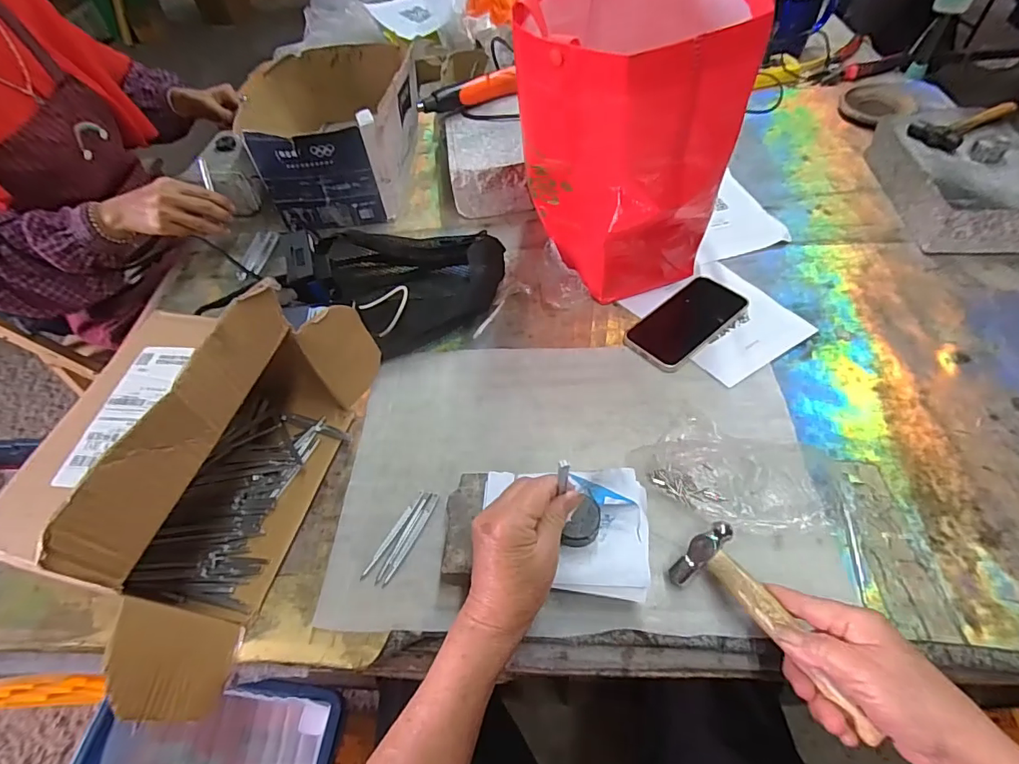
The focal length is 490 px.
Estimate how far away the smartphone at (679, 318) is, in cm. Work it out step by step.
Edges: (643, 357), (731, 290)
Real span across the view ≈ 13.2 cm
Span in the image = √((731 - 643)² + (357 - 290)²) = 111 px
Distance = focal length × real span / span in the image = 490 × 13.2 / 111 = 58.3 cm
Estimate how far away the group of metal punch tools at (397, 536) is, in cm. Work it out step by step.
Edges: (435, 493), (374, 584)
Real span across the view ≈ 10.2 cm
Span in the image = √((435 - 374)² + (584 - 493)²) = 110 px
Distance = focal length × real span / span in the image = 490 × 10.2 / 110 = 45.4 cm
